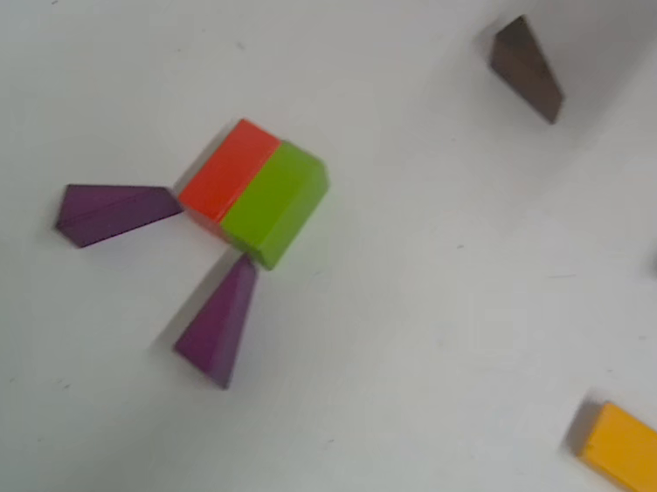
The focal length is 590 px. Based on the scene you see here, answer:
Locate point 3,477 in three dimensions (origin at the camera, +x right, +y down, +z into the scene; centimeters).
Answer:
(-16.0, 10.8, 31.9)

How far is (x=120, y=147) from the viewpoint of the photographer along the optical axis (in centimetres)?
38.8

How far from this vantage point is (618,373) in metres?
0.299

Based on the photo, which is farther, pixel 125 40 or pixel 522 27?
pixel 125 40

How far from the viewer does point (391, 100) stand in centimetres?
37.9

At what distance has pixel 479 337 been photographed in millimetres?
315

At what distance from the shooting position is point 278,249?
335 mm

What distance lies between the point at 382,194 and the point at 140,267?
0.146 m

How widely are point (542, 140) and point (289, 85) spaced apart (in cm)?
16.7

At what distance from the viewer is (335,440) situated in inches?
12.01

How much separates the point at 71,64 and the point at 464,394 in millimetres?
330

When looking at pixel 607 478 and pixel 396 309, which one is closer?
pixel 607 478

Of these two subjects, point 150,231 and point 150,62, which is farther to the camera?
point 150,62

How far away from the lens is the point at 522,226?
336 mm

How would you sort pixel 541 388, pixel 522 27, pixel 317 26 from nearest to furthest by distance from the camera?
1. pixel 541 388
2. pixel 522 27
3. pixel 317 26

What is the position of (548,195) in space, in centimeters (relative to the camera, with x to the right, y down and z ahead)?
(13.3, -2.9, 34.1)

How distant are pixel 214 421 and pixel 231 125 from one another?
0.173m

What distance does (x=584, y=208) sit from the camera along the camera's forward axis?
33.5cm

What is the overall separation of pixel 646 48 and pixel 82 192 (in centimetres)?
36.4

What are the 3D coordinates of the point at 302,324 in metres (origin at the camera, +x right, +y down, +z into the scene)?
(-0.013, 0.040, 0.330)

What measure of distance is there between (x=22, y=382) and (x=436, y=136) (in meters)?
0.267

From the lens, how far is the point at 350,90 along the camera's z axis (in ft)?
1.266

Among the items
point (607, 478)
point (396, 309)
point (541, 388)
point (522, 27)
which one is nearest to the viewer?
point (607, 478)
